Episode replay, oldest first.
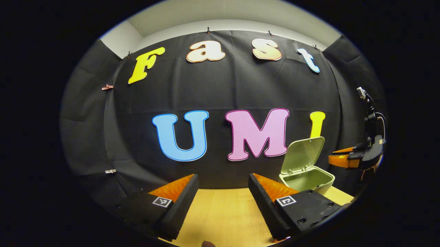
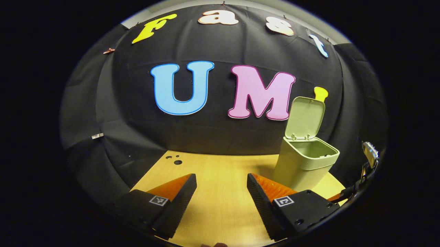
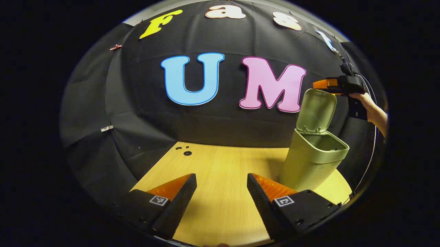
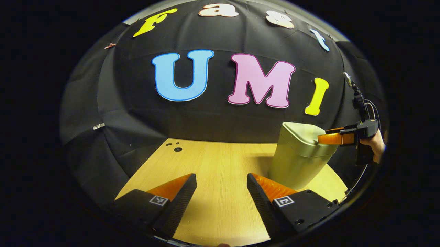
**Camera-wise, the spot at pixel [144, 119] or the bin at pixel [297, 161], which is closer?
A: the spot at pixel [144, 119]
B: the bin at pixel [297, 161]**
B

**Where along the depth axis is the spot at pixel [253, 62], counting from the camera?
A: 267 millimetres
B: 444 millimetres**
B

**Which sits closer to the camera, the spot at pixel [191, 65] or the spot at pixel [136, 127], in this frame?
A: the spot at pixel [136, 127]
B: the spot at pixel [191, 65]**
B

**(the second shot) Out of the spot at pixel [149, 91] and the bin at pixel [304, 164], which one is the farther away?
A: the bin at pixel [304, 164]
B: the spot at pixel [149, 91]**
B

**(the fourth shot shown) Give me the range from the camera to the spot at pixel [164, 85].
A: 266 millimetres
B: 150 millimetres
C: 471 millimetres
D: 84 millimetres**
C

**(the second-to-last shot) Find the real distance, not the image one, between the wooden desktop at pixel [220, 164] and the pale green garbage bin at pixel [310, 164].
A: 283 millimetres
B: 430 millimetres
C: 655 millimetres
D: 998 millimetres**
B

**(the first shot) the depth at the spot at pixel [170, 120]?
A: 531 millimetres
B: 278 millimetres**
A

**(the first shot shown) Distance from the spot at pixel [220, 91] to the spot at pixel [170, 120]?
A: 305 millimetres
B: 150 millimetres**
A

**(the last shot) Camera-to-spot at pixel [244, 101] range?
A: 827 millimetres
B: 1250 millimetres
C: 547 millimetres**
C

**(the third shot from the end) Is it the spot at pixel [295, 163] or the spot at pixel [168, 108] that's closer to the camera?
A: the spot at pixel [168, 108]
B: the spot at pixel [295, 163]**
B

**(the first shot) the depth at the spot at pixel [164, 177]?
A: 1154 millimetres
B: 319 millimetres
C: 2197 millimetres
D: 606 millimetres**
D

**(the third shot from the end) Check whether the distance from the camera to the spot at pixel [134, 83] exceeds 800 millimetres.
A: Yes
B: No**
B

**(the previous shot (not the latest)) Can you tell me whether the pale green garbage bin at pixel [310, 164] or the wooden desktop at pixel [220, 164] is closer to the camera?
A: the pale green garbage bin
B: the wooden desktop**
A

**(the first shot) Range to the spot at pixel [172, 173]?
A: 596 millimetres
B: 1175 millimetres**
A

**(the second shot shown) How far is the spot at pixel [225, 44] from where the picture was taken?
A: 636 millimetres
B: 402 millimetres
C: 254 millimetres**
B

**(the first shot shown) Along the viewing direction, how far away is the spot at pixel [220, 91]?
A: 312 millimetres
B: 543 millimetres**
B

